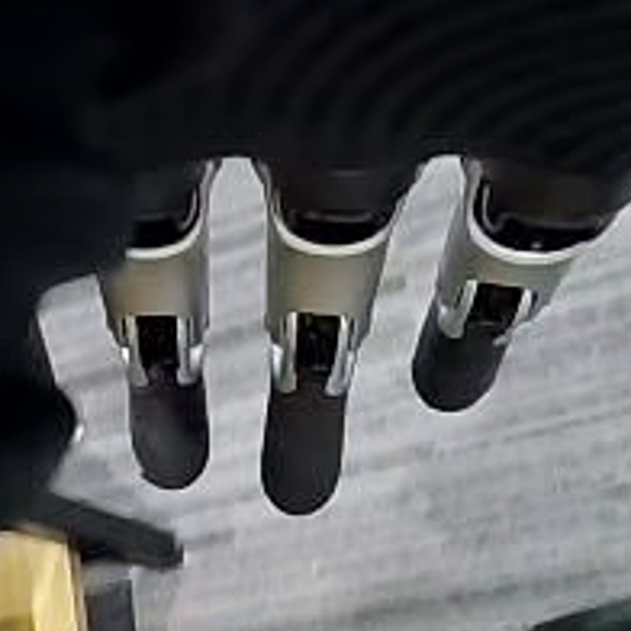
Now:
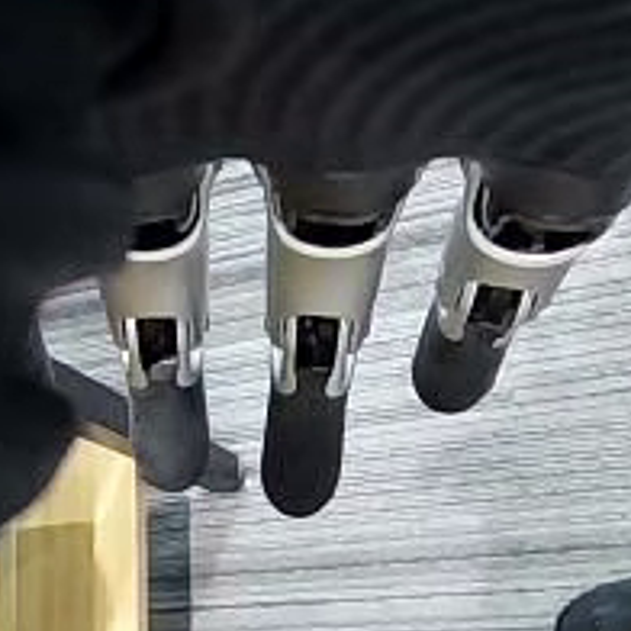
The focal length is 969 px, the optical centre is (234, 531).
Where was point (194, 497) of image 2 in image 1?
[134, 576]
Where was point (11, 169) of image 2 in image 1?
on the gripper
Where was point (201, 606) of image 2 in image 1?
out of view
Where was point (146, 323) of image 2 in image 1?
on the gripper
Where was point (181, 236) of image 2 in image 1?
on the gripper
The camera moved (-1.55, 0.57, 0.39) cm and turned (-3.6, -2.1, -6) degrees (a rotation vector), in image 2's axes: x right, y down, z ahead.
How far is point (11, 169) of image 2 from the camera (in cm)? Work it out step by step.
Match in image 1: it moves with the camera, so can't triangulate
Depth by eye ≈ 5.0 cm
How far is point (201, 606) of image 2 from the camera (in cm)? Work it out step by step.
Match in image 1: out of view, so can't triangulate
Depth by eye ≈ 65.2 cm
